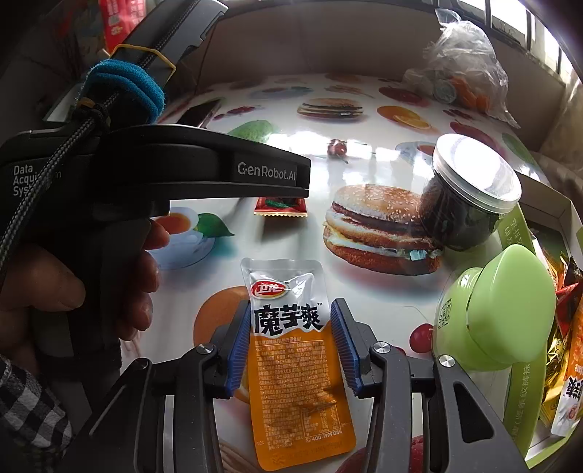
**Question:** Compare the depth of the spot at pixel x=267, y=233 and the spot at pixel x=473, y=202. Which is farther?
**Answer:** The spot at pixel x=267, y=233.

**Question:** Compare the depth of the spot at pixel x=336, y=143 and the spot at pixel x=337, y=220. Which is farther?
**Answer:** The spot at pixel x=336, y=143.

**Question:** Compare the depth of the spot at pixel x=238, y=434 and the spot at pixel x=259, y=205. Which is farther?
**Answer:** The spot at pixel x=259, y=205.

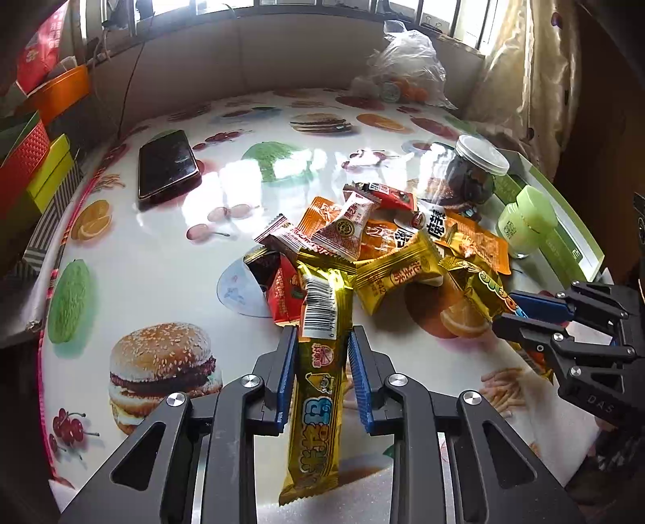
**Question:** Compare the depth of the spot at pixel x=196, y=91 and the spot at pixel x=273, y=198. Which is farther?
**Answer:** The spot at pixel x=196, y=91.

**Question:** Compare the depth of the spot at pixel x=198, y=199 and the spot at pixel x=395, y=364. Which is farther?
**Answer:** The spot at pixel x=198, y=199.

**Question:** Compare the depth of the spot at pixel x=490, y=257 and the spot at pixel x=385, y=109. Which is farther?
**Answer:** The spot at pixel x=385, y=109.

